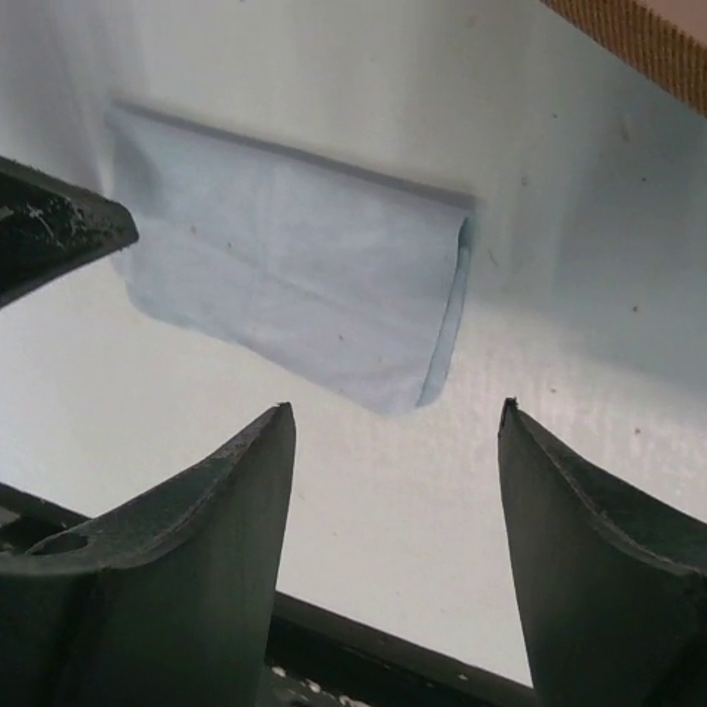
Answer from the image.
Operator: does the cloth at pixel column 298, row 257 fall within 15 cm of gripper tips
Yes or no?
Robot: yes
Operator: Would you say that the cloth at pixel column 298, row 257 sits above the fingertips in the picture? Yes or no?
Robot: yes
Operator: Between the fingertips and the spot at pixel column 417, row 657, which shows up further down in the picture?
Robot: the spot at pixel column 417, row 657
